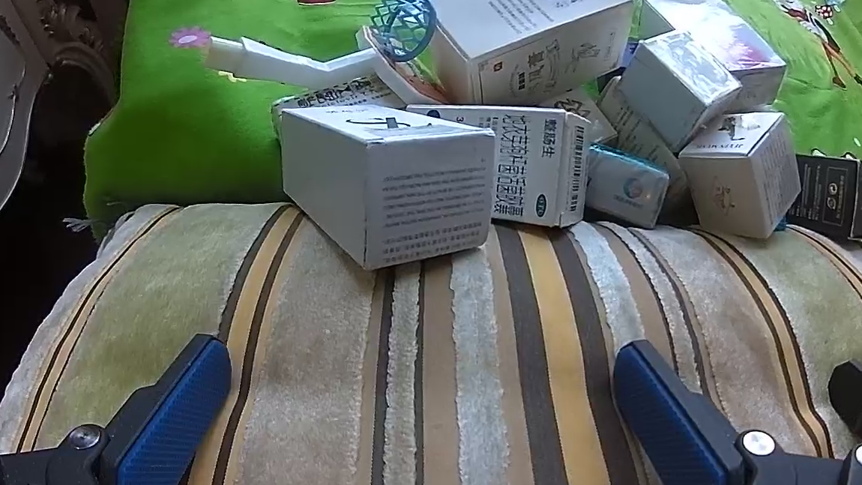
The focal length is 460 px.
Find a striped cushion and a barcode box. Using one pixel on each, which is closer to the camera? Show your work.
Striped cushion: pixel (418, 474), depth ≈ 8.5 cm
Barcode box: pixel (539, 184), depth ≈ 15.6 cm
Compare the depths: 8.5 < 15.6
Answer: striped cushion
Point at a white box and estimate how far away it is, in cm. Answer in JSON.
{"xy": [743, 173], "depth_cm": 15.2}
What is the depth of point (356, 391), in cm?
10.2
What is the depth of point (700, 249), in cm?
14.8
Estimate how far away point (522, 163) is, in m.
0.16
